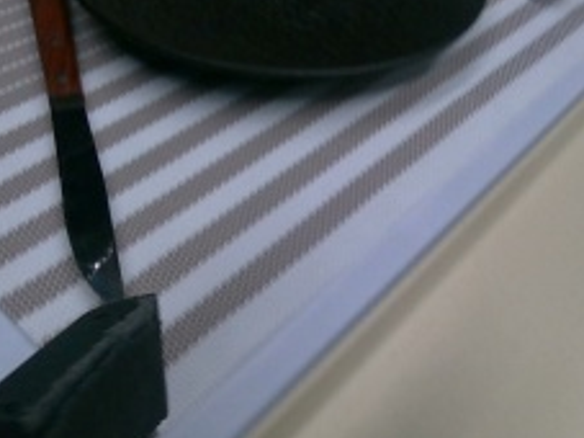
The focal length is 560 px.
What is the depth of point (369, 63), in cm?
23.2
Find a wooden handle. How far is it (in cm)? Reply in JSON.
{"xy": [63, 50], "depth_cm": 23.9}
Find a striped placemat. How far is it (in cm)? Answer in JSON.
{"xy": [268, 176], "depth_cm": 21.9}
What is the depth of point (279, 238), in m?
0.202
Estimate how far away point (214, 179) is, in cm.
21.5
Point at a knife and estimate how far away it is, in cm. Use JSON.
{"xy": [86, 209], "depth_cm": 19.4}
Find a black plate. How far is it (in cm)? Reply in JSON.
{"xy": [284, 27], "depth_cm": 26.1}
